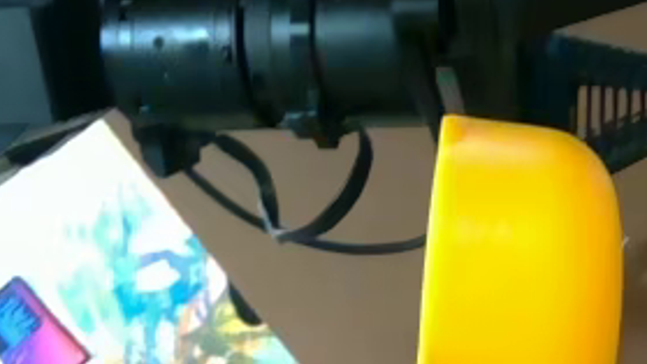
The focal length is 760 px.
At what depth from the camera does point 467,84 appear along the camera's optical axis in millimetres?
207

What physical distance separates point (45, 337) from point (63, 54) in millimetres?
2250

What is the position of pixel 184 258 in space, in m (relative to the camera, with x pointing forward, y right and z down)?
(2.402, -0.419, 0.242)

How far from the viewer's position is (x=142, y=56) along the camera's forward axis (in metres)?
0.250

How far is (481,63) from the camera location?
0.651 ft

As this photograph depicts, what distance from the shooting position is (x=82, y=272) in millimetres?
2394

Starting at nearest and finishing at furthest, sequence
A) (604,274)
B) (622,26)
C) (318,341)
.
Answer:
(604,274) → (622,26) → (318,341)

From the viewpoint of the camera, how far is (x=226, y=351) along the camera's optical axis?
2409 mm

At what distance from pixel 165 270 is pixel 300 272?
5.195 ft

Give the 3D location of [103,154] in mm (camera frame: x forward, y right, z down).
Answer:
(2378, -642, -75)

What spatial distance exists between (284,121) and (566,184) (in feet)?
0.476

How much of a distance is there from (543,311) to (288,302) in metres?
0.808

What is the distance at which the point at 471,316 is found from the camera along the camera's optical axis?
3.94 inches

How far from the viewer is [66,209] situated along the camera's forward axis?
2.387 meters

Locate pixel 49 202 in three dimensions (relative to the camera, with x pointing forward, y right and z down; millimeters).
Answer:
(2386, -802, 70)

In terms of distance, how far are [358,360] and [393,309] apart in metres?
0.076

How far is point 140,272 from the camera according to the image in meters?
2.398

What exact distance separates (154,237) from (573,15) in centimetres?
229.2

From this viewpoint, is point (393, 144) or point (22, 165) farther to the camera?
point (393, 144)

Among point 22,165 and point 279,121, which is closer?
point 279,121

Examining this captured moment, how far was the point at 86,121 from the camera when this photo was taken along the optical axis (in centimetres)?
29.4

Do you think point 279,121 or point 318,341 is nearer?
point 279,121

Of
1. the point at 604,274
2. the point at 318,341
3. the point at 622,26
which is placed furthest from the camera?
the point at 318,341
